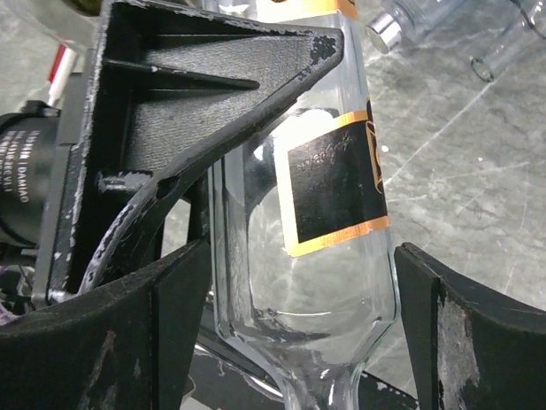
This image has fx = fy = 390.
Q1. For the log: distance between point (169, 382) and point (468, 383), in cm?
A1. Straight line: 8.2 centimeters.

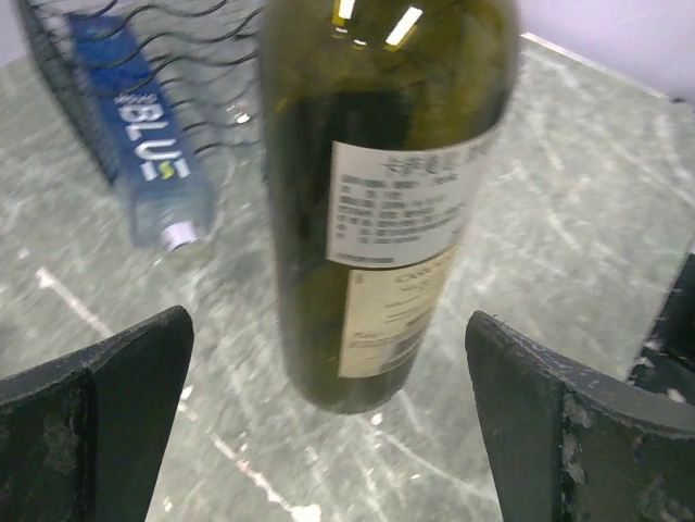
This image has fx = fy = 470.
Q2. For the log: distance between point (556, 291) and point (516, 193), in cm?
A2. Straight line: 11.1 centimeters.

